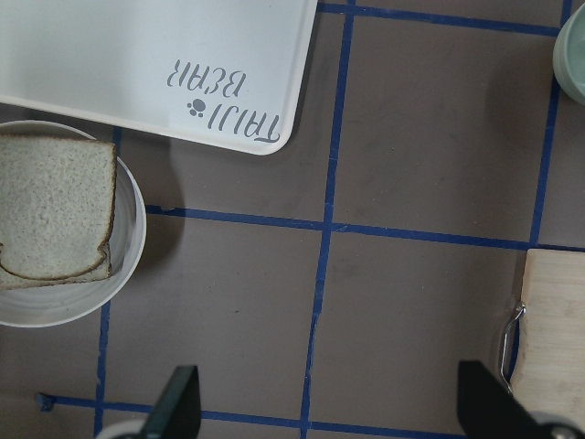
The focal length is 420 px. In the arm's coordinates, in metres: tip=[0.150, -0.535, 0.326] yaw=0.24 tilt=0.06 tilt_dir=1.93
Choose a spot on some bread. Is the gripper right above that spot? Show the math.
Bread: pixel (58, 182)
Spot straight below the gripper: (308, 260)
Offset right in the image ≈ -0.236 m
Offset up in the image ≈ 0.091 m
Image right, in the arm's axes = (cos(yaw), sin(yaw)) = (cos(0.24), sin(0.24)) = (0.971, 0.238)
Image up, in the arm's axes = (-sin(yaw), cos(yaw)) = (-0.238, 0.971)
Move = offset right × image right + offset up × image up = -0.236 × (0.971, 0.238) + 0.091 × (-0.238, 0.971) = (-0.251, 0.032) m
Goal = tip + move = (0.150, -0.535) + (-0.251, 0.032) = (-0.101, -0.503) m
Length of the move = √((-0.251)² + 0.032²) = 0.253 m
Lined up (within 0.02 m)? 0.253 ≥ 0.02, so no
